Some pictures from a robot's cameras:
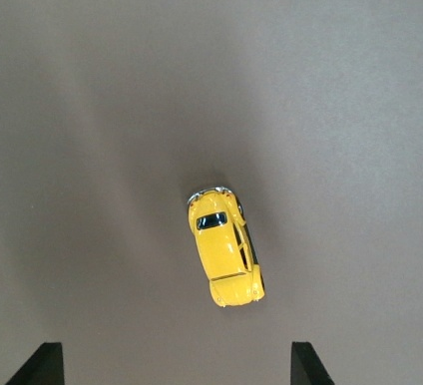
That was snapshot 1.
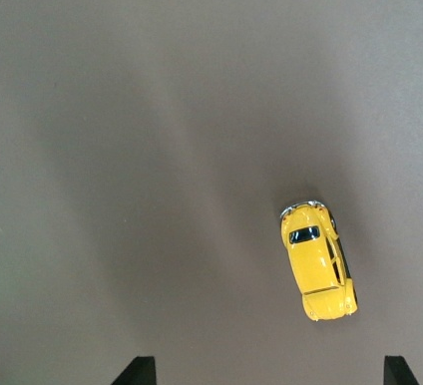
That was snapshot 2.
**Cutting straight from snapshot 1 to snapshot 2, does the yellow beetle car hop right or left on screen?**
right

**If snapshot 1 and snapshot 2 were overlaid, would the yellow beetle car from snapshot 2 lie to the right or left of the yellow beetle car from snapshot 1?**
right

